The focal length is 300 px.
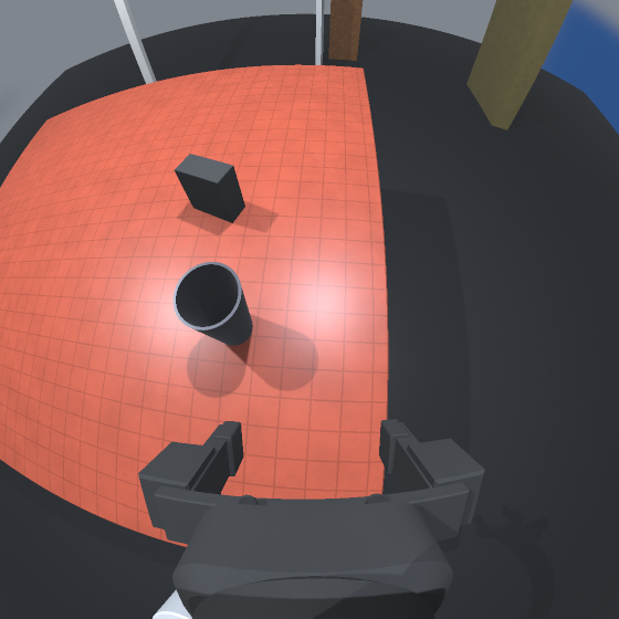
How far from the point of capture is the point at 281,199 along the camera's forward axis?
0.446 metres

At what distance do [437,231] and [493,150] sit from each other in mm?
994

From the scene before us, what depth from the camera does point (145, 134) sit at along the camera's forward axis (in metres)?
0.528

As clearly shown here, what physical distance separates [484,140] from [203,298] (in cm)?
220.0

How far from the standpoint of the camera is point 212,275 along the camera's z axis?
0.984ft

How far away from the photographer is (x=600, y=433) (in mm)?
948

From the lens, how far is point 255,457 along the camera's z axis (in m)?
0.324

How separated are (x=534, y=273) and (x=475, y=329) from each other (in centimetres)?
55.2

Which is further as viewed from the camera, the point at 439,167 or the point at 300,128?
the point at 439,167

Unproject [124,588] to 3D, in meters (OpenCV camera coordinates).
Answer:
(-0.869, 1.310, 0.742)

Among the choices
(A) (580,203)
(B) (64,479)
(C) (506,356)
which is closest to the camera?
(B) (64,479)

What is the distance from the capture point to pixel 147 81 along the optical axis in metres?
0.978

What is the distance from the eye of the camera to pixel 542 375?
107.8 centimetres

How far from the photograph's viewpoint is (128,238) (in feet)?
1.408

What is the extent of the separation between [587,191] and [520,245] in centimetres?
128.4

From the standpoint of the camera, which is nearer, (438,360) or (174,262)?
(174,262)

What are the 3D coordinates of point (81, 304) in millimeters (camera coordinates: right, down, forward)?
(-378, -8, 390)
